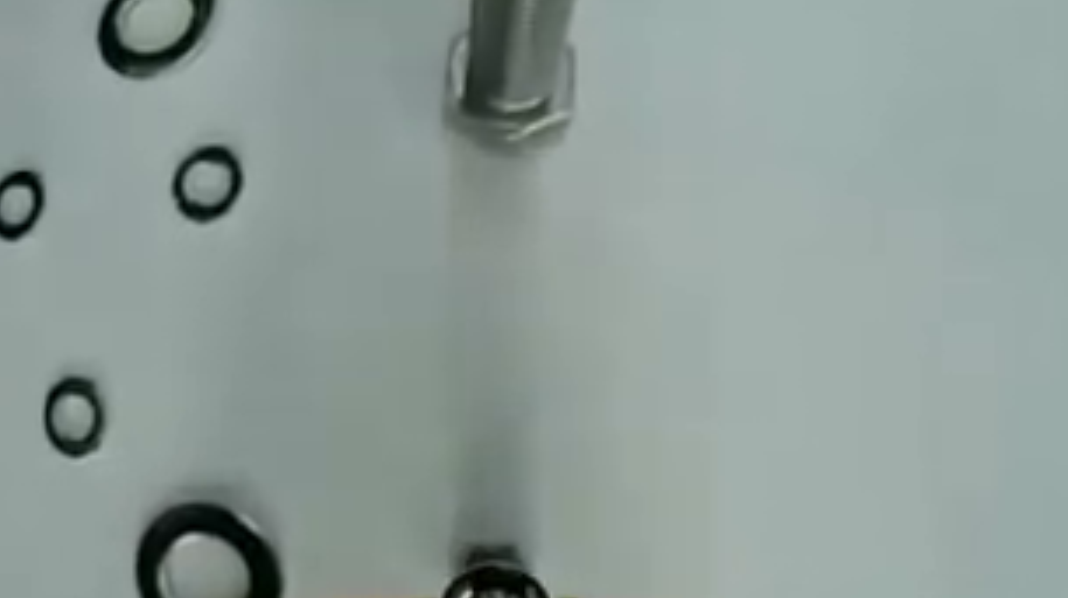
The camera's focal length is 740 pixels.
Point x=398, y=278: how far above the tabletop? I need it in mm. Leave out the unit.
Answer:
0
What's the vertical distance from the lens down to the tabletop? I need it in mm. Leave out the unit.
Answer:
163
